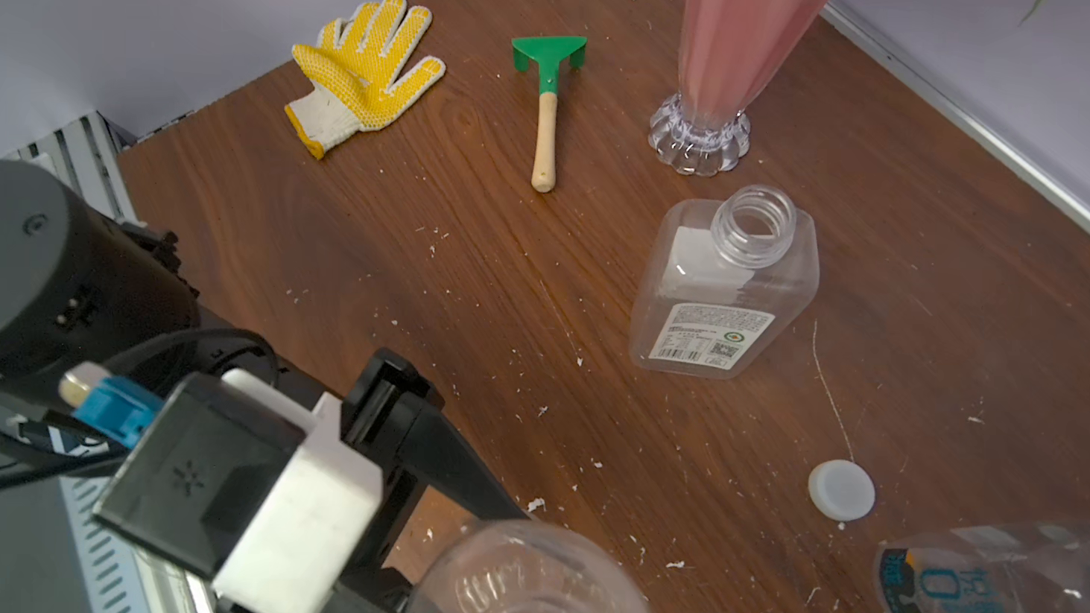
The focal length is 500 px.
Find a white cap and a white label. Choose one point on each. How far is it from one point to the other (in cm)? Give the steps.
White cap: pixel (840, 483), depth ≈ 37.2 cm
White label: pixel (710, 334), depth ≈ 34.2 cm
Difference in the image plane ≈ 14.9 cm
Depth difference = 37.2 - 34.2 = 3.0 cm
Distance = √(difference in the image plane² + depth difference²) = √(14.9² + 3.0²) = 15.2 cm
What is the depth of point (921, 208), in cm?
45.2
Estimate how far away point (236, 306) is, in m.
0.459
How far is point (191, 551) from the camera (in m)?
0.099
